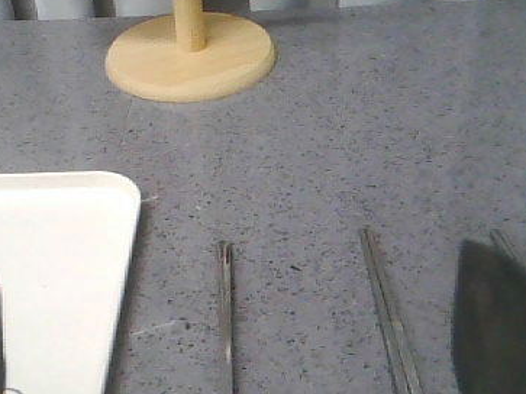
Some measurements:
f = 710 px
<question>In the photo, does the chopsticks at pixel [397, 365] appear to the left of the hand? Return a boolean.</question>
<answer>false</answer>
<question>Suppose you drive the end effector forward by 8cm. Would you still come up short of the fork at pixel [226, 372]? Return a boolean.</question>
<answer>true</answer>
<question>how far to strafe and how far to raise or lower to aim at the fork at pixel [226, 372]</question>
<answer>left 0.0cm, down 16.8cm</answer>
<question>Homework: given the wrist camera view, must the robot's hand move up or down to point directly at the chopsticks at pixel [397, 365]?</question>
<answer>down</answer>
